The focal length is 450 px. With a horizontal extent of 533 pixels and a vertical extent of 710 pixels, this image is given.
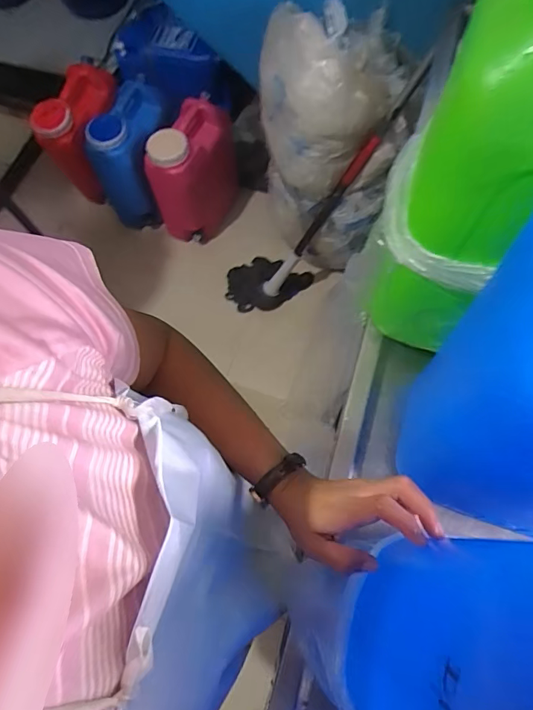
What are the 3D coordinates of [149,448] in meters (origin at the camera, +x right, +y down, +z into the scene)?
(-0.077, 0.061, 0.297)

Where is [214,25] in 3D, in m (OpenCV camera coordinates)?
(-0.140, -0.895, 1.234)

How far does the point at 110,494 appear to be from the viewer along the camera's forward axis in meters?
0.257

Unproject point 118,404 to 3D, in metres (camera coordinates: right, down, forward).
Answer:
(-0.095, 0.032, 0.292)

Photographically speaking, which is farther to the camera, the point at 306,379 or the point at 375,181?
the point at 306,379

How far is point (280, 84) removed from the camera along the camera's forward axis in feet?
3.300

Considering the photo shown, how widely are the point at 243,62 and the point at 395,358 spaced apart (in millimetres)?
1172

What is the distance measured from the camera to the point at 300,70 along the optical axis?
969 mm

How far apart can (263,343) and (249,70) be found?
83.2cm

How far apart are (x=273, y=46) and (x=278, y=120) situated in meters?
0.168

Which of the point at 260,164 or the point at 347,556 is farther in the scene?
the point at 260,164

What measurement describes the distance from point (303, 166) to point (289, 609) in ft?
3.266

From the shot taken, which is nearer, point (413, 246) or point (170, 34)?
point (413, 246)

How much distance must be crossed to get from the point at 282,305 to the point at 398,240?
110.9 centimetres

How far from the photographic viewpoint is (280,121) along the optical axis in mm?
1097

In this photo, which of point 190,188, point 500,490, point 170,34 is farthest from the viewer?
point 170,34

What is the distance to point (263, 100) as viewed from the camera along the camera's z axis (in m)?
1.099

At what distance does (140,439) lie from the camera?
0.297 m

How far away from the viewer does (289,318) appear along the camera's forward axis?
152.7 centimetres

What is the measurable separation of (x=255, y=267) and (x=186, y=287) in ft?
0.829

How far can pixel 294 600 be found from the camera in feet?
1.664

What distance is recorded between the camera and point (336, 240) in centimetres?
133.6

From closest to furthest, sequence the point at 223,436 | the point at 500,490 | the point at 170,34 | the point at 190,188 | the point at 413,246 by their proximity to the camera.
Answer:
the point at 500,490 < the point at 413,246 < the point at 223,436 < the point at 190,188 < the point at 170,34
